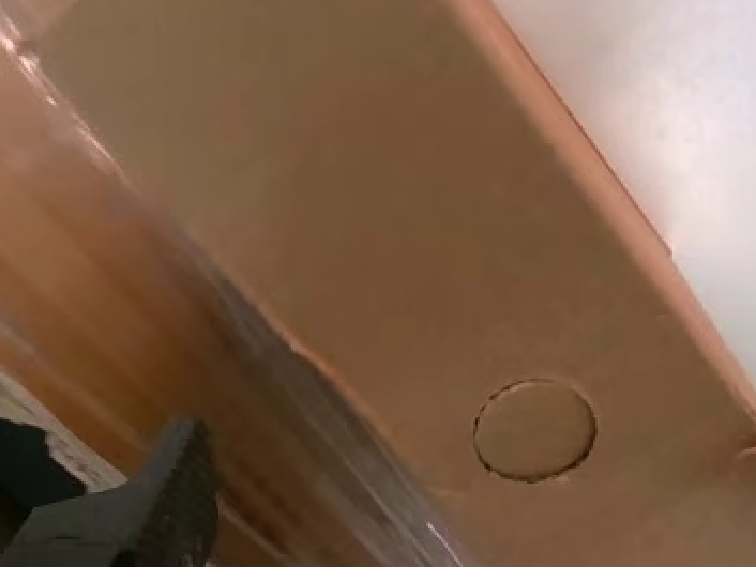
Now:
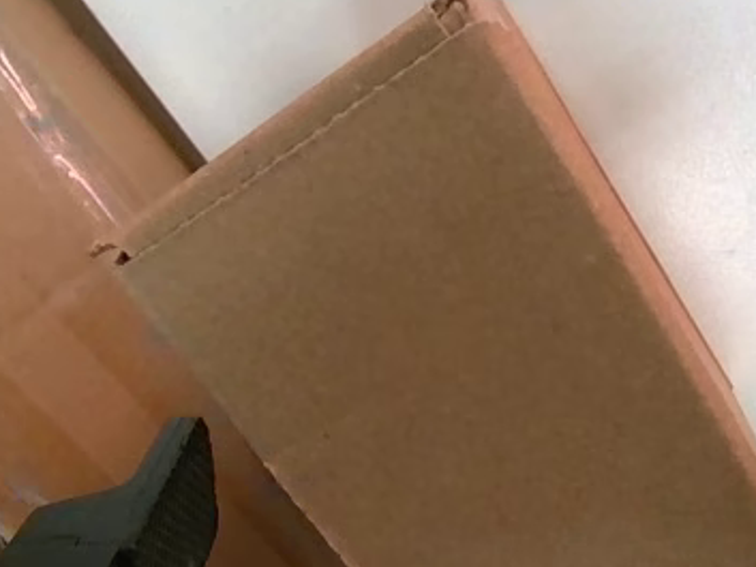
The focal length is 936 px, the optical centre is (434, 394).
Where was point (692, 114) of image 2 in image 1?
out of view
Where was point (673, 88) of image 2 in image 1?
out of view
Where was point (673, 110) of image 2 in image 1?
out of view
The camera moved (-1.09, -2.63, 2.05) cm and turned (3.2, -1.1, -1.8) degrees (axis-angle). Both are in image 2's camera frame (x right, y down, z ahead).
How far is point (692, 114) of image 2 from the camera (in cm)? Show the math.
Same point in image 1: out of view, so can't triangulate
Depth: about 32.5 cm
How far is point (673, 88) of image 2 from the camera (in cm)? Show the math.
Same point in image 1: out of view, so can't triangulate
Depth: about 32.1 cm
